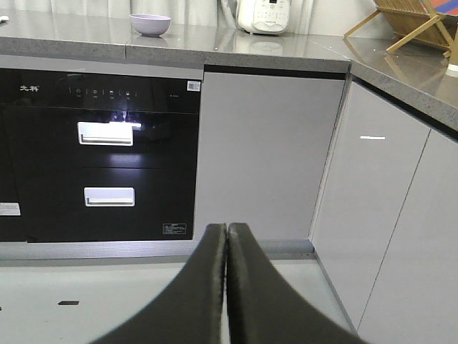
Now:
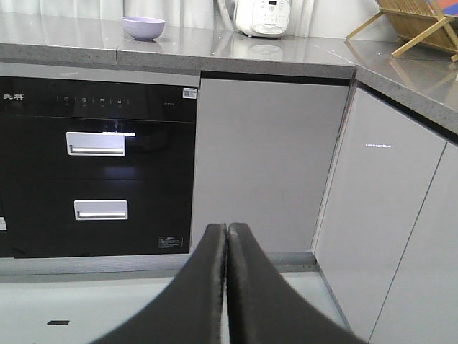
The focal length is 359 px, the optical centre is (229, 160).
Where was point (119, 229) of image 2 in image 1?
[127, 216]
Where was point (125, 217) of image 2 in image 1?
[132, 204]
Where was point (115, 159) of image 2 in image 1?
[123, 148]
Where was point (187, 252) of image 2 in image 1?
[190, 238]
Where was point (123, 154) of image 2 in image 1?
[131, 144]
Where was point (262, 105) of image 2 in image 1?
[262, 98]
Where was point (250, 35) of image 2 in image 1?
[251, 32]
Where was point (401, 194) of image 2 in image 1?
[390, 179]
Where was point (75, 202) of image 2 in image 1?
[85, 189]
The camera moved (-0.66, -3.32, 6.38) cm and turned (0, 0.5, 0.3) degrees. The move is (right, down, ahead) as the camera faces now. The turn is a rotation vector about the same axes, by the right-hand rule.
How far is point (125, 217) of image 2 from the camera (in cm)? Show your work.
In image 1: (132, 204)
Lens distortion: small
With the camera's turn undone = (132, 204) rotated by (0, -0.5, -0.3) degrees = (129, 205)
Parallax in y = 205 - 217 = -12 px
Pixels from centre = 205 - 160 = 45 px
Depth = (focal length × move down - pixels from centre × move ahead) / parallax = (359 × (-3.32) - 45 × 6.38) / (-12) = (-1191.88 - 287.1) / (-12) = -1478.98 / (-12) = 123.2 cm
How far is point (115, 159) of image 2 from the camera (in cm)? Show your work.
In image 1: (123, 148)
Lens distortion: small
With the camera's turn undone = (123, 148) rotated by (0, -0.5, -0.3) degrees = (120, 149)
Parallax in y = 149 - 159 = -10 px
Pixels from centre = 149 - 160 = -11 px
Depth = (focal length × move down - pixels from centre × move ahead) / parallax = (359 × (-3.32) - (-11) × 6.38) / (-10) = (-1191.88 - (-70.18)) / (-10) = -1121.7 / (-10) = 112.2 cm
